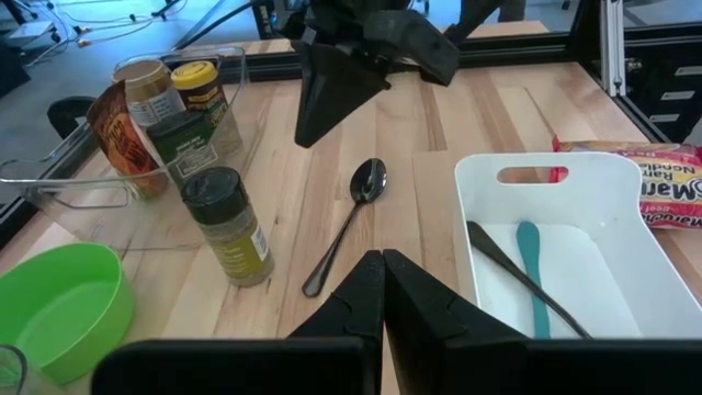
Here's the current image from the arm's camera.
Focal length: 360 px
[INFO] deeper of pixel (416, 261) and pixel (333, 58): pixel (416, 261)
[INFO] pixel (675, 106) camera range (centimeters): 60
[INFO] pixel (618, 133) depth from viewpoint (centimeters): 43
